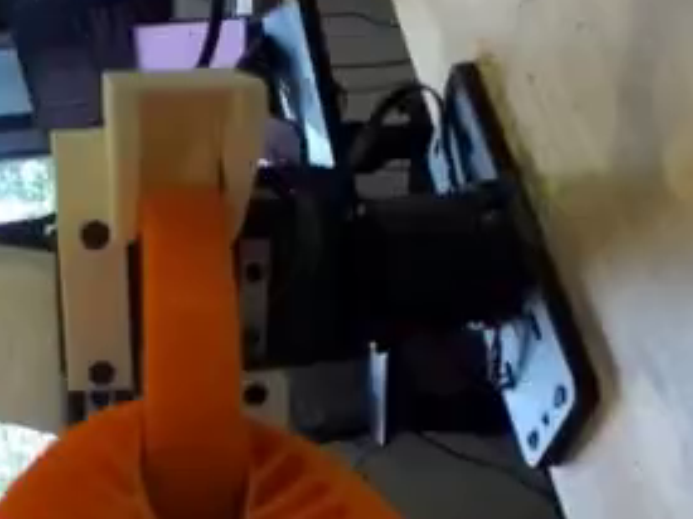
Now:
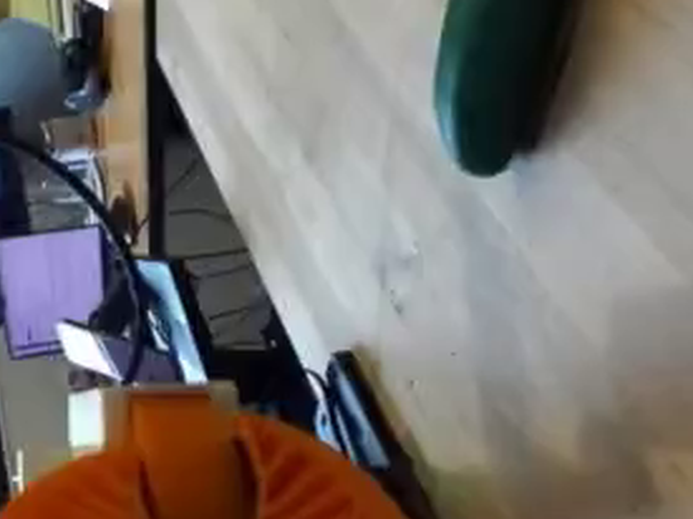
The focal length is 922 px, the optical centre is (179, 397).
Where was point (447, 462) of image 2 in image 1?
[558, 164]
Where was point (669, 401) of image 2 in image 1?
out of view
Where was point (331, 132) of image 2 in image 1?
out of view
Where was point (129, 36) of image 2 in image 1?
out of view
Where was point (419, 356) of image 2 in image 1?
[545, 42]
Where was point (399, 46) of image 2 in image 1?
out of view
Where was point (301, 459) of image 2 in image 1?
on the gripper
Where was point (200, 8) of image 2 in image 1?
out of view
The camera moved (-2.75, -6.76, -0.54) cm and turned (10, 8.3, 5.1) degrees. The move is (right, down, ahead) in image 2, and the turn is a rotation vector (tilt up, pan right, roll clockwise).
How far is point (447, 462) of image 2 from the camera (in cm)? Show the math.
Same point in image 1: (558, 164)
Lens distortion: small
Without the rotation = (558, 164) rotated by (-10, -8.3, -5.1) degrees = (388, 312)
Parallax in y = 312 − 462 = -150 px
Pixels from centre = 312 − 397 = -85 px
Depth = (focal length × move down − pixels from centre × move ahead) ÷ parallax = (922 × (-6.76) − (-85) × (-0.54)) ÷ (-150) = (-6232.72 − 45.9) ÷ (-150) = -6278.62 ÷ (-150) = 41.9 cm
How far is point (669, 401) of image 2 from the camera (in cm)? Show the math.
Same point in image 1: out of view, so can't triangulate
Depth ≈ 26.4 cm
